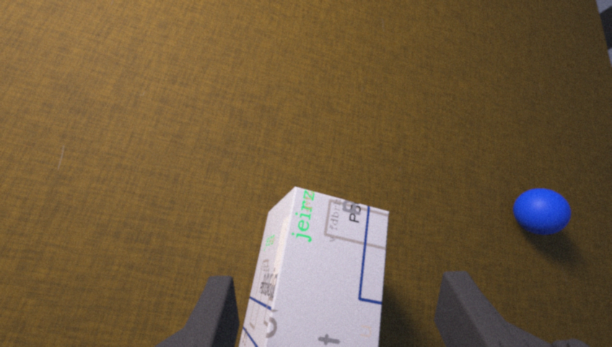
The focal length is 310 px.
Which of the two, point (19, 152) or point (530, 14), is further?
point (530, 14)

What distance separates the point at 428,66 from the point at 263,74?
0.171m

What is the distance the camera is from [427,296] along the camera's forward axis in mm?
234

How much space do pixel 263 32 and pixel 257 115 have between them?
79 millimetres

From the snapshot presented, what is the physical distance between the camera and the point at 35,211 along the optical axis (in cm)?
17.6

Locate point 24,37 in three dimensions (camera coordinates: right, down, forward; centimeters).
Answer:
(-18.4, -8.9, 20.1)

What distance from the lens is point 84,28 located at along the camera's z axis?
21.5 centimetres

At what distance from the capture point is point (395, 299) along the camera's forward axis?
226mm

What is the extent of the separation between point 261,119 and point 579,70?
41.9 cm

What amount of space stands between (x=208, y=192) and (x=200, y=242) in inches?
1.30

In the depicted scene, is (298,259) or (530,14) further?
(530,14)

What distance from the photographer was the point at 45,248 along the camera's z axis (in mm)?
172

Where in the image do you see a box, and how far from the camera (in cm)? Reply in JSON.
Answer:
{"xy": [318, 275], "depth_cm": 14.2}

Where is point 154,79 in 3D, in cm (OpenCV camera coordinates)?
(-10.8, -6.7, 21.9)

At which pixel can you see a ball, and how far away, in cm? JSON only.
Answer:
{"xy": [542, 211], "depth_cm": 25.2}

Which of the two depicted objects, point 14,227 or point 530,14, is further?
point 530,14

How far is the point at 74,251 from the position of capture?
17.6 centimetres

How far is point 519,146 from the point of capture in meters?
0.314

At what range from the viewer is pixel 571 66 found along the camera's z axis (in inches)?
15.25
